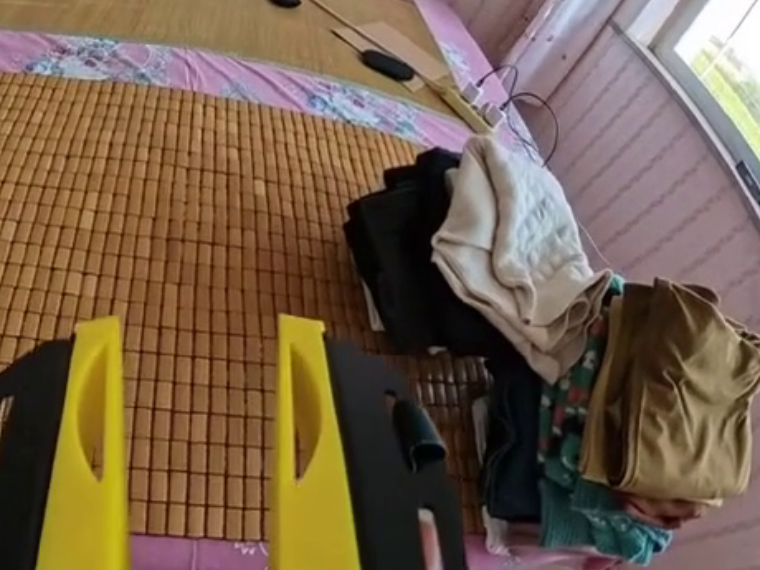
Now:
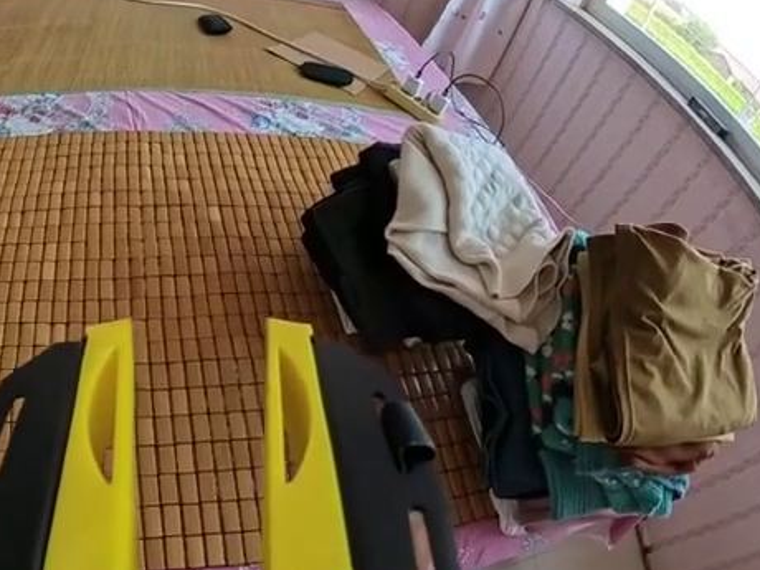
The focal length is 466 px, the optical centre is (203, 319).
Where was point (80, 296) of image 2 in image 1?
[116, 250]
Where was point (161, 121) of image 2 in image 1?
[218, 85]
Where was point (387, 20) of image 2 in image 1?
[454, 22]
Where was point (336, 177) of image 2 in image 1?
[388, 174]
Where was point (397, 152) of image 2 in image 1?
[456, 162]
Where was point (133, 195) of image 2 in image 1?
[181, 156]
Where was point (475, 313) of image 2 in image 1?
[504, 334]
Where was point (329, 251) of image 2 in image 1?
[371, 246]
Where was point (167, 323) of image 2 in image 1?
[200, 290]
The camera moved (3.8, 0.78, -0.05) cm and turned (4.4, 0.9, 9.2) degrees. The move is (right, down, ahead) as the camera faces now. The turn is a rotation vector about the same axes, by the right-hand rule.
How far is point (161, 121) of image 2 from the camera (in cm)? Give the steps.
Same point in image 1: (218, 85)
Lens distortion: too large to triangulate
Estimated depth ~ 106.1 cm
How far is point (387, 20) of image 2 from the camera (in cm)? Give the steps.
Same point in image 1: (454, 22)
Lens distortion: too large to triangulate
Estimated depth ~ 167.0 cm
